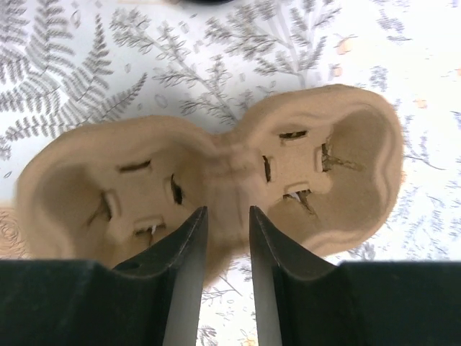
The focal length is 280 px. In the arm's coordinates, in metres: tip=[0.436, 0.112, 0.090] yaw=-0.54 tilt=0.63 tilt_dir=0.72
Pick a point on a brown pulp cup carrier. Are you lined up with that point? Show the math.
Brown pulp cup carrier: pixel (312, 156)
Going straight down, the gripper lands at: (221, 201)
Gap right in the picture: about 0.076 m
Gap up in the picture: about 0.014 m
Picture right, in the arm's axes = (cos(yaw), sin(yaw)) = (cos(-0.54), sin(-0.54)) = (0.858, -0.514)
Picture up, in the arm's axes = (-sin(yaw), cos(yaw)) = (0.514, 0.858)
Move = gap right * picture right + gap up * picture up = 0.076 * (0.858, -0.514) + 0.014 * (0.514, 0.858) = (0.072, -0.027) m
Target = tip + move = (0.436, 0.112) + (0.072, -0.027) = (0.508, 0.085) m
Distance to move = sqrt(0.072^2 + (-0.027)^2) = 0.077 m
Lined up (within 0.02 m)? 0.077 >= 0.02, so no
